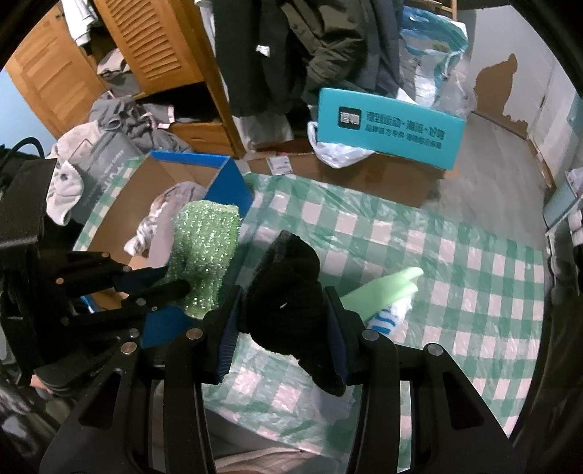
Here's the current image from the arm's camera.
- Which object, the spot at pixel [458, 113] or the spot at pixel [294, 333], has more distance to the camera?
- the spot at pixel [458, 113]
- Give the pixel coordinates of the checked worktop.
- [456, 263]
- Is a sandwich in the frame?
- no
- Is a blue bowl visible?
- no
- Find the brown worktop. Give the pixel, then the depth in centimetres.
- not in the image
